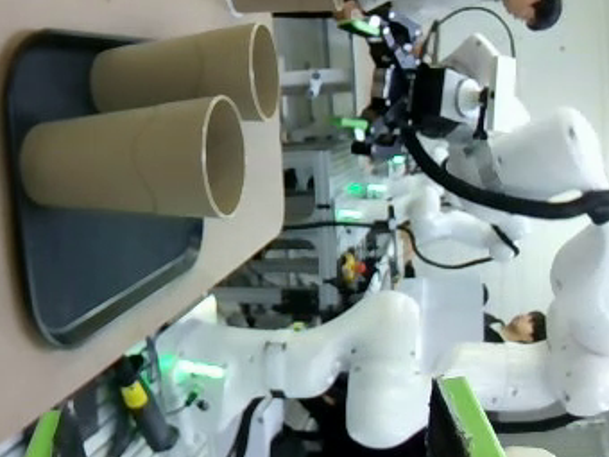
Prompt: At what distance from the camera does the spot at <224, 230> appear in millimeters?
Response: 886

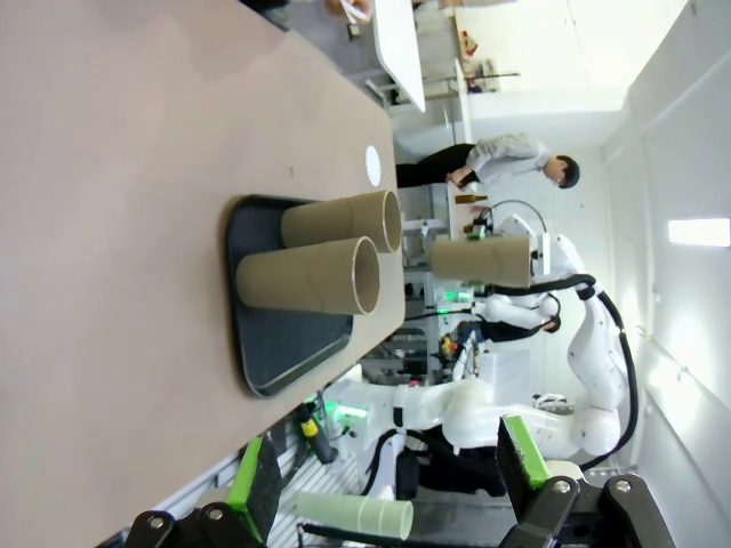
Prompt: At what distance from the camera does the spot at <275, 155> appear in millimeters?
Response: 566

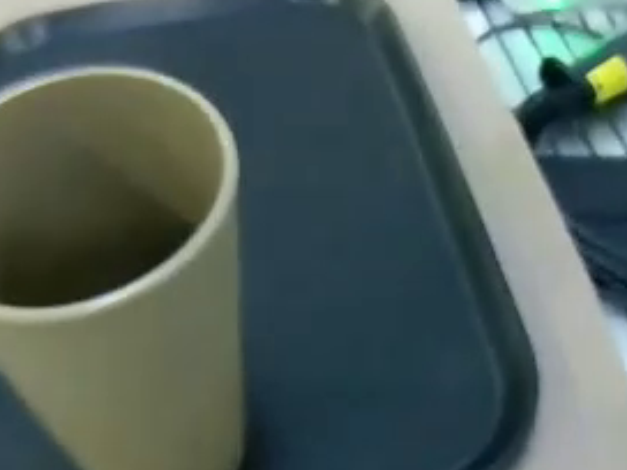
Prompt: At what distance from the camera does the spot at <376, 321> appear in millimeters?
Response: 367

